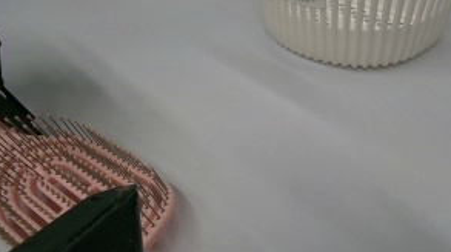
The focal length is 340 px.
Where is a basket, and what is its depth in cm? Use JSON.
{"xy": [360, 22], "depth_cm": 20.8}
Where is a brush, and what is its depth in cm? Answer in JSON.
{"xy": [60, 183], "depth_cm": 18.6}
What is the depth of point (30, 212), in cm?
17.7
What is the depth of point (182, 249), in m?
0.167
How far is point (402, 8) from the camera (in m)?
0.203
